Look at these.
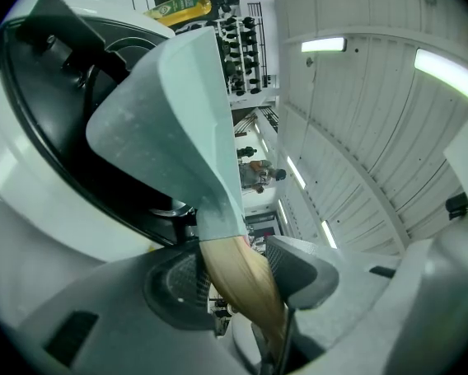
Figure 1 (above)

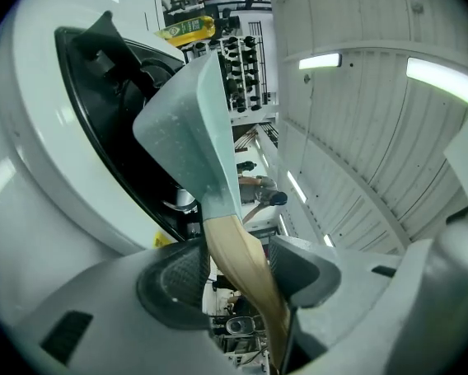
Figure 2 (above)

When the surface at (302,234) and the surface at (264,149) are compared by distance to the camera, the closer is the surface at (302,234).
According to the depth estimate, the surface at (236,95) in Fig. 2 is 2.62 m from the camera.
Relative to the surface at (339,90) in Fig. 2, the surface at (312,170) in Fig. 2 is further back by 1.58 m.
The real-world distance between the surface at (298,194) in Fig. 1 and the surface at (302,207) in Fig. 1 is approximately 0.44 m.
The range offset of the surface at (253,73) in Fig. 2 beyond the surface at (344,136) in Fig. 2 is 0.66 m.
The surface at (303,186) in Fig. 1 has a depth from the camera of 2.97 m.
